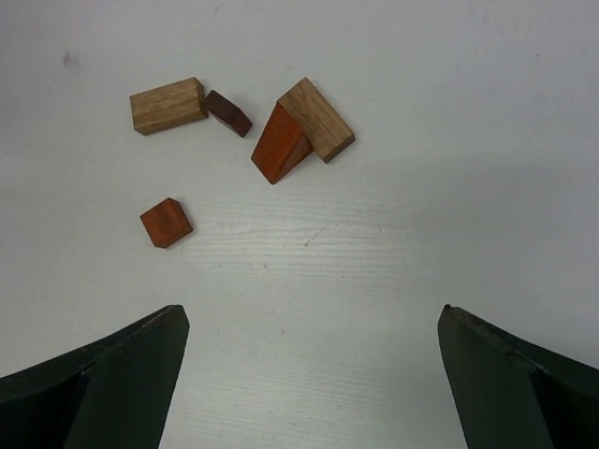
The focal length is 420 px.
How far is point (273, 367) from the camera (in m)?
0.315
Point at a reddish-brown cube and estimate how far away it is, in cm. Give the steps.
Location: (166, 222)
Edges: (148, 234), (184, 212)
Span in the image = √((184 − 148)² + (234 − 212)²) = 42 px
Real span ≈ 3.3 cm
Depth = focal length × real span / span in the image = 420 × 3.3 / 42 = 33.0 cm
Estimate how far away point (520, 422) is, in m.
0.089
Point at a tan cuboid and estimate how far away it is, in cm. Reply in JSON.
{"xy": [169, 105], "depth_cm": 33.1}
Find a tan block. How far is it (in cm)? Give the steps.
Location: (319, 118)
Edges: (291, 88), (341, 150)
Span in the image = √((341 − 291)² + (150 − 88)²) = 80 px
Real span ≈ 6.1 cm
Depth = focal length × real span / span in the image = 420 × 6.1 / 80 = 32.0 cm
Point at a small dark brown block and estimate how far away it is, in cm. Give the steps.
Location: (229, 113)
Edges: (207, 96), (248, 129)
Span in the image = √((248 − 207)² + (129 − 96)²) = 53 px
Real span ≈ 3.8 cm
Depth = focal length × real span / span in the image = 420 × 3.8 / 53 = 30.1 cm
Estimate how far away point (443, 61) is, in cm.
31.0
